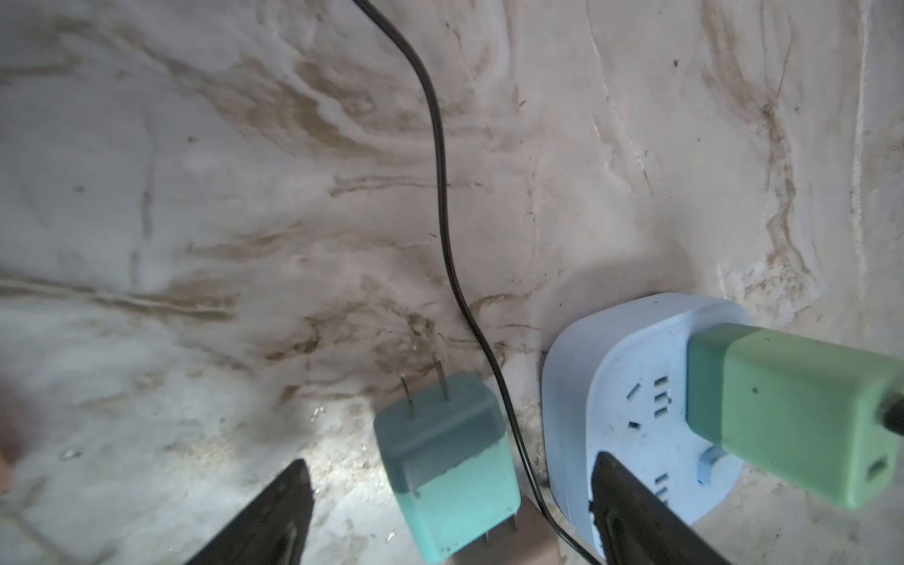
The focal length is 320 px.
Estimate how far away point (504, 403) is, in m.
0.134
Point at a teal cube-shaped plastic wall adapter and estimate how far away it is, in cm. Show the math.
Pixel: (440, 432)
Endpoints: (394, 492), (508, 442)
Apparent size = sqrt((508 - 394)^2 + (492 - 442)^2) = 124 px
Physical size ≈ 3.9 cm
Depth = focal length * physical size / apparent size = 320 * 3.9 / 124 = 10.1 cm
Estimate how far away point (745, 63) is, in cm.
15.5
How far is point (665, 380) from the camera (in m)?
0.123
